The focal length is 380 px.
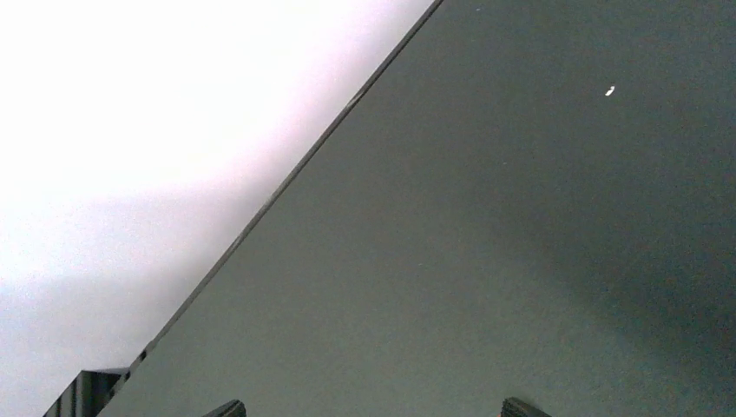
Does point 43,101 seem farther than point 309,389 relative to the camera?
Yes

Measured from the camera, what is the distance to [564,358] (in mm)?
178

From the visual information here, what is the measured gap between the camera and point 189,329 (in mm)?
357

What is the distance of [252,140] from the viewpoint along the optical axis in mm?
411

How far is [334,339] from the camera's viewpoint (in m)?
0.258

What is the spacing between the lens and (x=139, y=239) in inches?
15.87

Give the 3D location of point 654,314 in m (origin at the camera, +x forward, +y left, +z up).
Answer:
(0.166, -0.130, -0.047)

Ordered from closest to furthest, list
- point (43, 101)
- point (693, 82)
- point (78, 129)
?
point (693, 82) < point (43, 101) < point (78, 129)

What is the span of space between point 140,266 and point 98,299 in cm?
5.7

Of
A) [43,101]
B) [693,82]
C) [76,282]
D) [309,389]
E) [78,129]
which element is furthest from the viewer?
[76,282]

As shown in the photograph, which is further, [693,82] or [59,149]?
[59,149]

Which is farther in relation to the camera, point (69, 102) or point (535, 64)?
point (69, 102)

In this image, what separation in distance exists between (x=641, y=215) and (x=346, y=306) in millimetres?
182

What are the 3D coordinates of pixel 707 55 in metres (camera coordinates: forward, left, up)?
(0.201, -0.186, 0.083)

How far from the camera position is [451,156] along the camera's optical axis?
268 mm

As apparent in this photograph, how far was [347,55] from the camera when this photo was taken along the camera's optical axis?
41.7cm

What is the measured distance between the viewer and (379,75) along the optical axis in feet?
1.218

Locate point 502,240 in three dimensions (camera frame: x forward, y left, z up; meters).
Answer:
(0.220, -0.082, -0.018)

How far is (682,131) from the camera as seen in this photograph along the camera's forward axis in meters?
0.191

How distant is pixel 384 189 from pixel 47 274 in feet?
1.159

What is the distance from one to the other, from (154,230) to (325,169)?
0.211 m

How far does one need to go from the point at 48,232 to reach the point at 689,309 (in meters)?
0.480

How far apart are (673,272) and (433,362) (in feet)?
0.408
